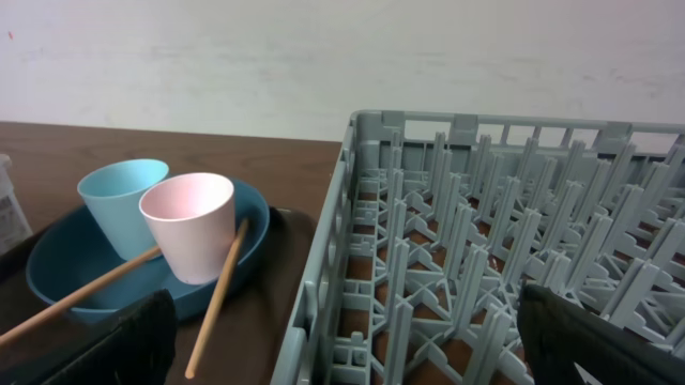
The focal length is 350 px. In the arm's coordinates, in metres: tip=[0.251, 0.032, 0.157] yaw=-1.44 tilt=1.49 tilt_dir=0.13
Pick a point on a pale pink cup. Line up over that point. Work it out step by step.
Pale pink cup: pixel (188, 203)
Going straight down, the gripper lands: below the image
Gap right in the image ≈ -0.146 m
Gap up in the image ≈ 0.214 m
Image right, in the arm's axes = (cos(yaw), sin(yaw)) = (cos(-1.44), sin(-1.44)) = (0.130, -0.991)
Image up, in the arm's axes = (-sin(yaw), cos(yaw)) = (0.991, 0.130)
Move = gap right × image right + gap up × image up = -0.146 × (0.130, -0.991) + 0.214 × (0.991, 0.130) = (0.193, 0.173) m
New position = tip + move = (0.251, 0.032) + (0.193, 0.173) = (0.444, 0.205) m
Distance to move = √(0.193² + 0.173²) = 0.259 m
Lined up to begin with (within 0.02 m)? 0.259 ≥ 0.02, so no
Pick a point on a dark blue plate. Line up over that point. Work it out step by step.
Dark blue plate: pixel (75, 256)
Going straight down, the gripper lands: below the image
Gap right in the image ≈ -0.253 m
Gap up in the image ≈ 0.186 m
Image right, in the arm's axes = (cos(yaw), sin(yaw)) = (cos(-1.44), sin(-1.44)) = (0.130, -0.991)
Image up, in the arm's axes = (-sin(yaw), cos(yaw)) = (0.991, 0.130)
Move = gap right × image right + gap up × image up = -0.253 × (0.130, -0.991) + 0.186 × (0.991, 0.130) = (0.151, 0.275) m
New position = tip + move = (0.251, 0.032) + (0.151, 0.275) = (0.402, 0.307) m
Distance to move = √(0.151² + 0.275²) = 0.314 m
Lined up to begin with (within 0.02 m)? 0.314 ≥ 0.02, so no
